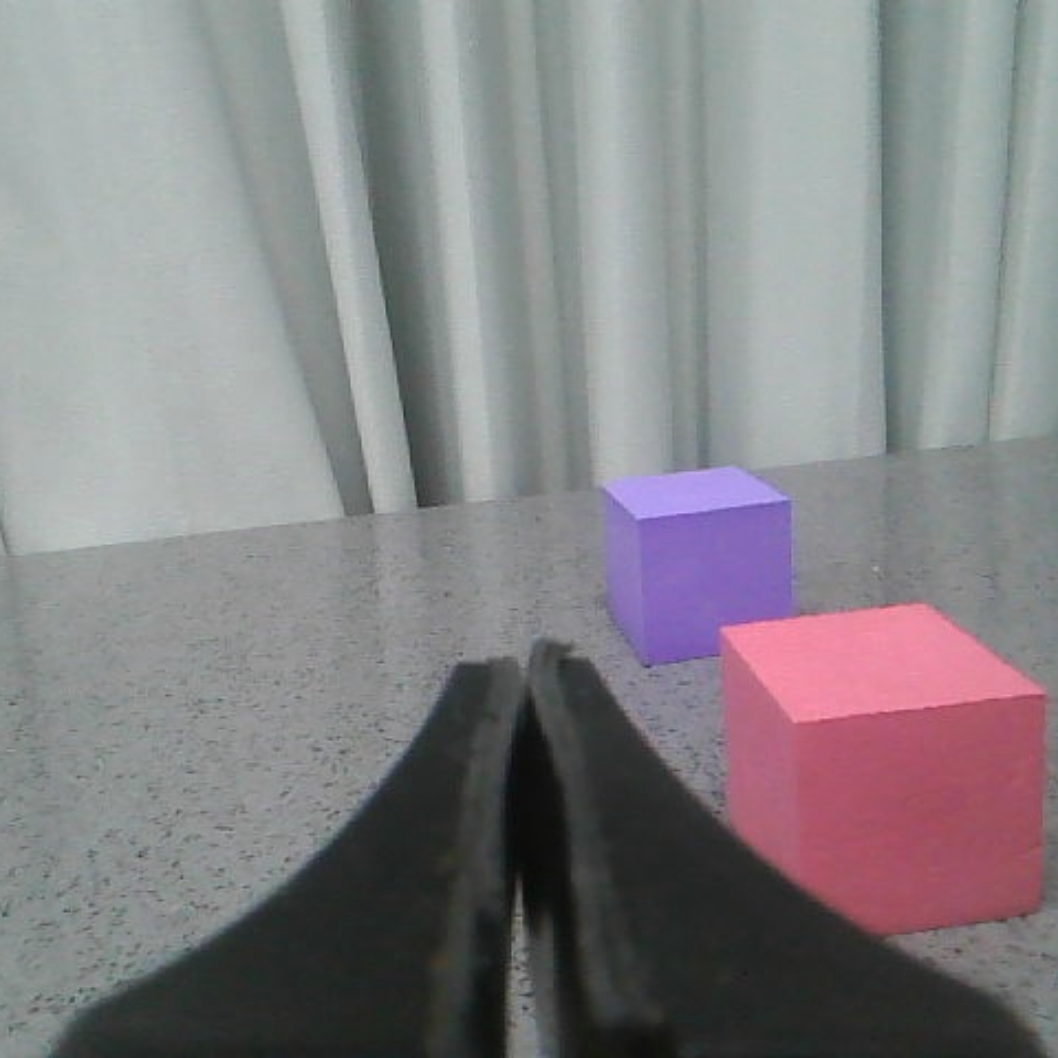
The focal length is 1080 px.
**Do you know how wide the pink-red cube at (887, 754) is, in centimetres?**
~8.1 centimetres.

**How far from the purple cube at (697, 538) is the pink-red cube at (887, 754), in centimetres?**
~16.8 centimetres.

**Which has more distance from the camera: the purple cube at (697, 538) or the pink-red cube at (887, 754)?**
The purple cube.

